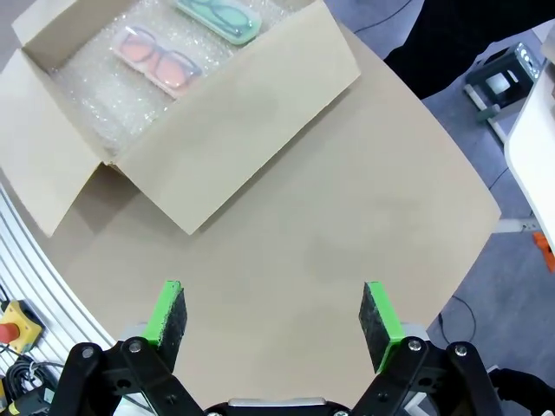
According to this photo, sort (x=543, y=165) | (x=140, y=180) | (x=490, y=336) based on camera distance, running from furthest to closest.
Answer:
(x=490, y=336), (x=543, y=165), (x=140, y=180)

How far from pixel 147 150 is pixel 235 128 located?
0.105 meters

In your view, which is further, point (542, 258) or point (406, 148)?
point (542, 258)

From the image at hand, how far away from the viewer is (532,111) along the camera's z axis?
0.554 metres

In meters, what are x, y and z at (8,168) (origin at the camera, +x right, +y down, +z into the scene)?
(-0.341, -0.057, 0.287)

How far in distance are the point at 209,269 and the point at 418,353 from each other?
34.1 centimetres

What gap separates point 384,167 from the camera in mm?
451

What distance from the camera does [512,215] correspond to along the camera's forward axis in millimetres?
1497

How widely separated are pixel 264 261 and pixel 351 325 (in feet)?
0.520

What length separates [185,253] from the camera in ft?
1.301

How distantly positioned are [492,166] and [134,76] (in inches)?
72.10

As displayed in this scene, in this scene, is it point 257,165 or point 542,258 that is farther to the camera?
point 542,258

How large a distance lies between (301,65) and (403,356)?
1.223 feet

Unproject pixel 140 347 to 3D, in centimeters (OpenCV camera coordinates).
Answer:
(-4.5, 4.3, 8.8)

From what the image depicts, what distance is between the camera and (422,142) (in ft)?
1.531

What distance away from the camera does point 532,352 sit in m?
1.361

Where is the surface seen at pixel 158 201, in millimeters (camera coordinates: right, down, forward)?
(-134, -14, 335)

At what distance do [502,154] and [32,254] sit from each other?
2173 mm

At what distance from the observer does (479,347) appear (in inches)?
50.37

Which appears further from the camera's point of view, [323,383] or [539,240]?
[539,240]

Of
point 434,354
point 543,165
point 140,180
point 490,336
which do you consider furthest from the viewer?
point 490,336

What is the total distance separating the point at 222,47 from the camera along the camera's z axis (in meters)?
0.418

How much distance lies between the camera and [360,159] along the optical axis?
44.5cm
